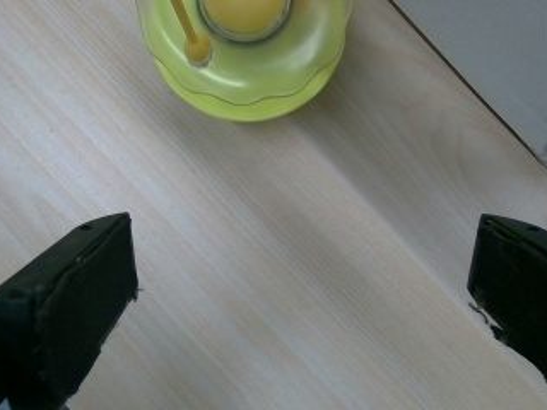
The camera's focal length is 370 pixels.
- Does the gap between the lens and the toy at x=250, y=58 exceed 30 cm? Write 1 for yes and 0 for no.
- 0
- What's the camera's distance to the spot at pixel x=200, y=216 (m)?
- 0.196 m
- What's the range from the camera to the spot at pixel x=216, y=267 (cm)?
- 19.7 cm
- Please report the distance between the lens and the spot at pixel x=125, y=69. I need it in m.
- 0.195 m
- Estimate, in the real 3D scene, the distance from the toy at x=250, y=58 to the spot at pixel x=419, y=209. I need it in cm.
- 11.9 cm
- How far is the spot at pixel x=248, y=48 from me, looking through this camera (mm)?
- 143 mm
